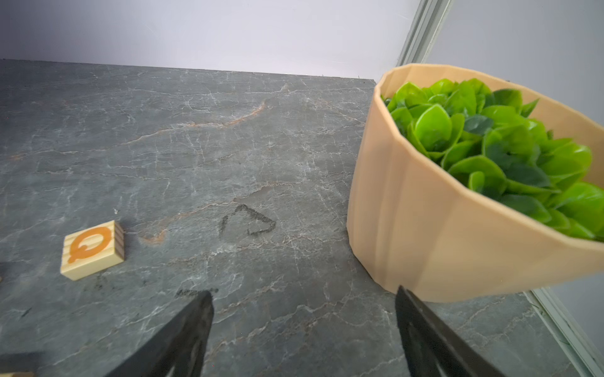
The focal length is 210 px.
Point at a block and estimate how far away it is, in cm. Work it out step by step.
Position in the image: (93, 248)
Endpoints: (84, 229), (98, 271)
Span in the image = √((98 − 84)² + (271 − 229)²) = 44 px
Physical span ≈ 3.2 cm
Depth = focal length × physical span ÷ span in the image = 210 × 3.2 ÷ 44 = 15.3 cm
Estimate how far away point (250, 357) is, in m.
0.14
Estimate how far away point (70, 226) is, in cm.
17.5
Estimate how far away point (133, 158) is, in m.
0.23
